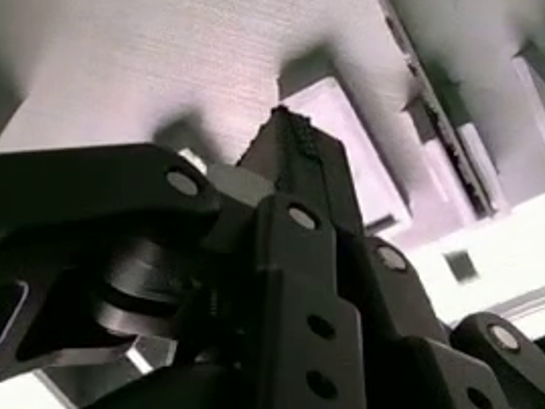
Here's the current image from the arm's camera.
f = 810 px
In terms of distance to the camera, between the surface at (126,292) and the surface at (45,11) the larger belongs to the surface at (45,11).
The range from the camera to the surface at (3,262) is 9.2 cm.
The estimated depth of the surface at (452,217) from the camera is 26.5 cm.
